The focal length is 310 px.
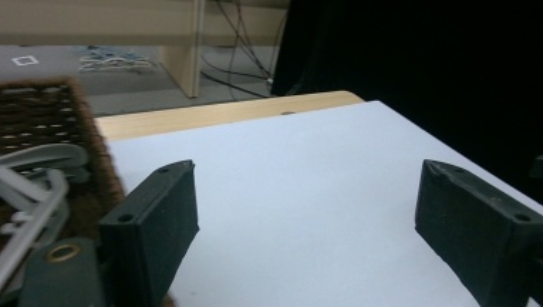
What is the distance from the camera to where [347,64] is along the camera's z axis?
141.8 centimetres

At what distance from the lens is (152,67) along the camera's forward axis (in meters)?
2.048

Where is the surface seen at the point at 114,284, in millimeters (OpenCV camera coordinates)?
(-34, 28, 67)

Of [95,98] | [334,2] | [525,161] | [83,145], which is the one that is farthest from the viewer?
[95,98]

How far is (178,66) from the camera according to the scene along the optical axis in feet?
6.120

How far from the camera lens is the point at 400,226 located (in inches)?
15.76

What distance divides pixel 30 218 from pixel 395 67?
1234mm

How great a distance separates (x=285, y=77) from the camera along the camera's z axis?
1635 millimetres

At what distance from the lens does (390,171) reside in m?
0.498

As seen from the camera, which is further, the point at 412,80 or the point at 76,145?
the point at 412,80

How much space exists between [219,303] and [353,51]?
132.0 centimetres

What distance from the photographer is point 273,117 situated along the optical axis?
563 millimetres

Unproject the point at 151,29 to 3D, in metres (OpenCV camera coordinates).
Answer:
(-0.581, -0.604, 1.507)

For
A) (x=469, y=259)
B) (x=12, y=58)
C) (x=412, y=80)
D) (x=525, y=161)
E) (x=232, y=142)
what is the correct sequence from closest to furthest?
(x=469, y=259), (x=232, y=142), (x=525, y=161), (x=412, y=80), (x=12, y=58)

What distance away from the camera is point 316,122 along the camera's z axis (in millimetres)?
579

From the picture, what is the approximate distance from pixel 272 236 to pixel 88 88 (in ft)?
5.670

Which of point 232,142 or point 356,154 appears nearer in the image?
point 232,142

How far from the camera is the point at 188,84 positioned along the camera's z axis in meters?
1.801

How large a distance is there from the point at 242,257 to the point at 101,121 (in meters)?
0.326

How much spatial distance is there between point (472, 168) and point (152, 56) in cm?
211.3

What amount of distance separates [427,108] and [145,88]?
4.914 feet

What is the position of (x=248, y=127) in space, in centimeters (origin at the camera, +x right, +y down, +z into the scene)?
(-3.9, -4.4, 51.8)

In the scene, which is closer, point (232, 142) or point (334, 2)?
point (232, 142)
